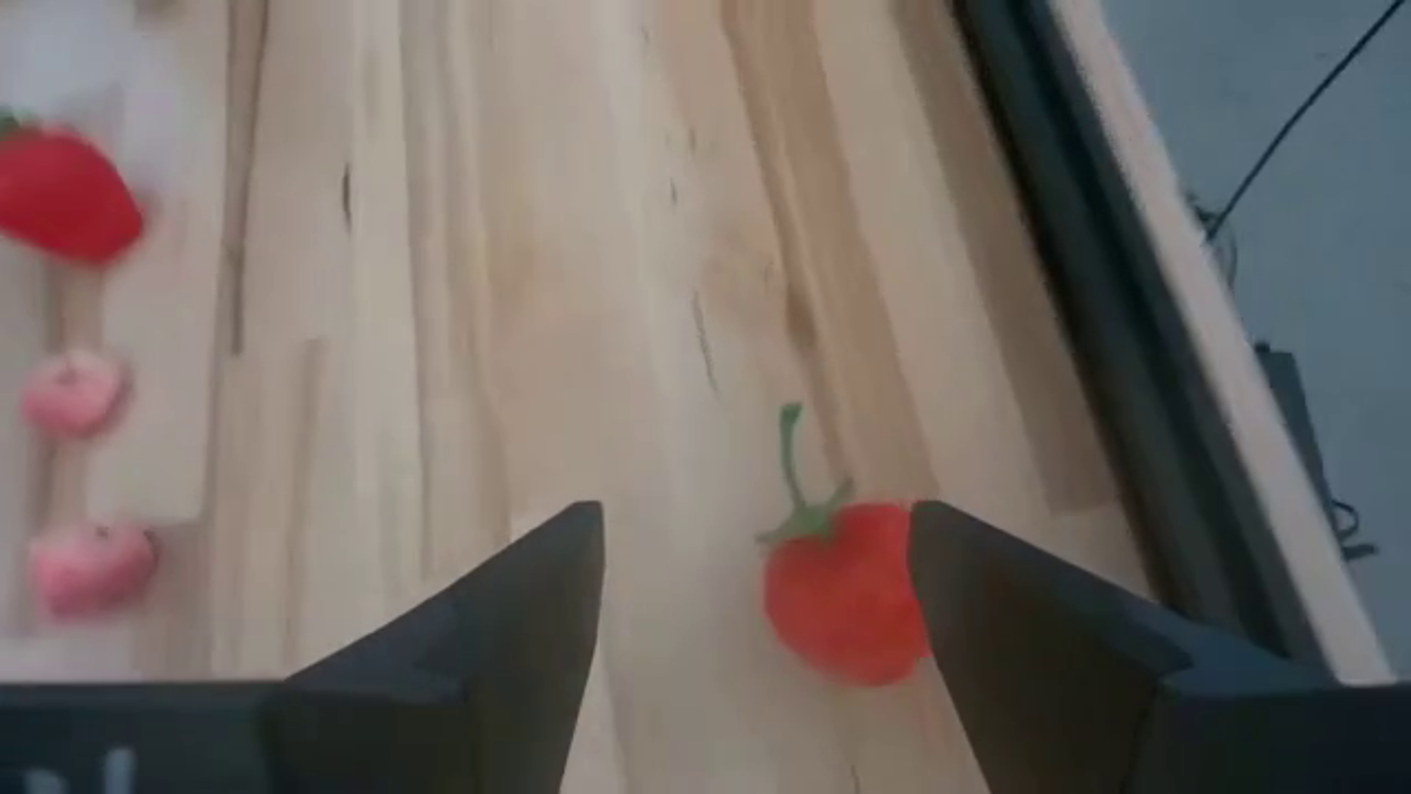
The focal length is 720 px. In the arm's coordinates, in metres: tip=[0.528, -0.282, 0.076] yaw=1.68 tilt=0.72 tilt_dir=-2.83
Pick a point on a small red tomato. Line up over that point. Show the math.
Small red tomato: at (845, 594)
Going straight down, the gripper lands at: (787, 561)
Gap right in the picture ~ 0.012 m
Gap up in the picture ~ -0.007 m
Picture right, in the arm's axes = (cos(yaw), sin(yaw)) = (cos(1.68), sin(1.68)) = (-0.109, 0.994)
Picture up, in the arm's axes = (-sin(yaw), cos(yaw)) = (-0.994, -0.109)
Move = gap right * picture right + gap up * picture up = 0.012 * (-0.109, 0.994) + (-0.007) * (-0.994, -0.109) = (0.006, 0.013) m
Goal = tip + move = (0.528, -0.282) + (0.006, 0.013) = (0.534, -0.269) m
Length of the move = sqrt(0.006**2 + 0.013**2) = 0.014 m
Lined up before moving (within 0.02 m)? 0.014 < 0.02, so yes
